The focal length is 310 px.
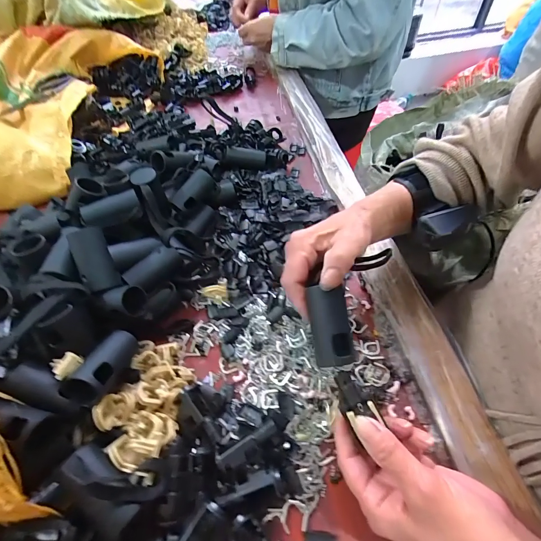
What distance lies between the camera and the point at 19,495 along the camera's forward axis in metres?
0.205

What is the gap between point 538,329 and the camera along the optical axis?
182mm

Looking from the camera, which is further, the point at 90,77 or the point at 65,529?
the point at 90,77

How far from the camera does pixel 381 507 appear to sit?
7.72 inches

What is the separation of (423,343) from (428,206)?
135 mm

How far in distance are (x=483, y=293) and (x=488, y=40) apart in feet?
7.059

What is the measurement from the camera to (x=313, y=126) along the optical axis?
0.543 metres

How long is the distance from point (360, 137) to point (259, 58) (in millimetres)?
316

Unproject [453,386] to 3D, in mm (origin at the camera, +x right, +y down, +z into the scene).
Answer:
(163, 103, 277)

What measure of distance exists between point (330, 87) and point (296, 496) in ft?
2.434

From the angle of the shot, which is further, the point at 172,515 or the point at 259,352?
the point at 259,352

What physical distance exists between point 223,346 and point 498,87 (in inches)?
27.45

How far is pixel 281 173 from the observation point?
480 mm

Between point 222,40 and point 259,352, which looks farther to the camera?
point 222,40

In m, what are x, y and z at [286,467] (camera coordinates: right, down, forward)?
(0.013, 0.160, 0.254)

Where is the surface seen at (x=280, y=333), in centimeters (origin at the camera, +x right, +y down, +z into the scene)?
(1.0, 6.6, 32.5)

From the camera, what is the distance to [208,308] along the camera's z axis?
35.8 centimetres

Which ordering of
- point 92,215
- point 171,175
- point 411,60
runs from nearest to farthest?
1. point 92,215
2. point 171,175
3. point 411,60

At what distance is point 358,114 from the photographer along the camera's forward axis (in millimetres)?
748

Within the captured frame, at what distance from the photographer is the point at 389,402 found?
0.937ft

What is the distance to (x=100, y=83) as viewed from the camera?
0.676 m

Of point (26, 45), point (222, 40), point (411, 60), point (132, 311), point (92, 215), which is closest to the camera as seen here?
point (132, 311)

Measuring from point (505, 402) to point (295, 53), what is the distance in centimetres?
68.3
